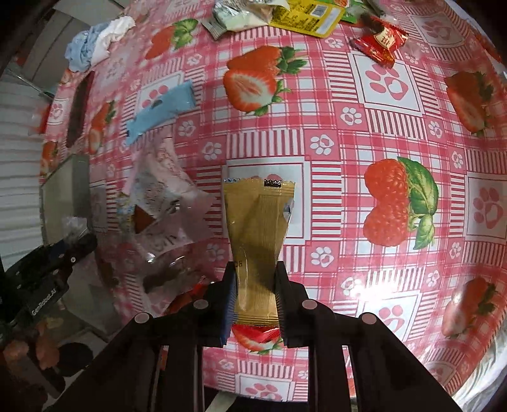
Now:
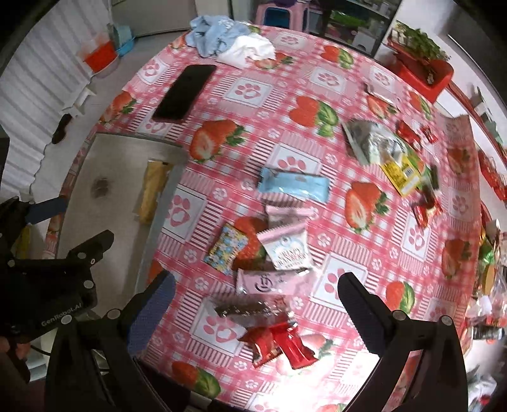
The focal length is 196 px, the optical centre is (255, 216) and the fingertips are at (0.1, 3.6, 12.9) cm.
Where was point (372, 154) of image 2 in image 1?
[228, 17]
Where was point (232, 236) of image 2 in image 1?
[122, 204]
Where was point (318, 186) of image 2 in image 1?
[178, 96]
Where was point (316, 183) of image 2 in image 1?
[175, 95]
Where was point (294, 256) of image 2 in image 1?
[154, 193]
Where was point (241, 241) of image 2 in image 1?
[130, 205]
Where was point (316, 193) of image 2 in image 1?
[180, 104]
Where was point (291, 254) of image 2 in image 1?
[150, 192]
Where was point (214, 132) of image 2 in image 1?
[97, 123]
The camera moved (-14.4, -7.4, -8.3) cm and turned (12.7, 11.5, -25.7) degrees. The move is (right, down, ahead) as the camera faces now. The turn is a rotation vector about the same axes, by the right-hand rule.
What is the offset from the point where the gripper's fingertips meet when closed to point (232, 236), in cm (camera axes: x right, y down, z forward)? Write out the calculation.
Match in image 1: (122, 204)
Lens distortion: too large to triangulate
Depth ≈ 24.6 cm
Right of the camera = (x - centre x) · depth / focal length = (232 - 255) · 24.6 / 196 = -2.9 cm
Down from the camera = (y - centre y) · depth / focal length = (236 - 216) · 24.6 / 196 = 2.5 cm
From the fingertips = (right, down, depth) - fingertips = (-2.9, 2.5, 24.6) - (0.1, 3.6, 12.9) = (-3.0, -1.1, 11.7) cm
Between the fingers? no
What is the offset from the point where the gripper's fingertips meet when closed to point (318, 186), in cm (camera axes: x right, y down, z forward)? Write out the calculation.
Match in image 1: (178, 96)
Lens distortion: noticeable, but triangulation still works here
With the camera's turn undone = (178, 96) rotated by (-12.7, -11.5, 25.7) degrees = (192, 115)
Parallax in x = 192 - 318 = -126 px
Pixels from centre = 192 - 255 = -63 px
Depth = (focal length · move right - pixels from centre · move ahead) / parallax = (196 · (-14.4) - (-63) · (-8.3)) / (-126) = (-2822.4 - 522.9) / (-126) = -3345.3 / (-126) = 26.6 cm
Right of the camera ≈ 8.9 cm
Down from the camera ≈ -4.2 cm
From the fingertips = (right, down, depth) - fingertips = (8.9, -4.2, 26.6) - (0.1, 3.6, 12.9) = (8.8, -7.8, 13.7) cm
Between the fingers? no
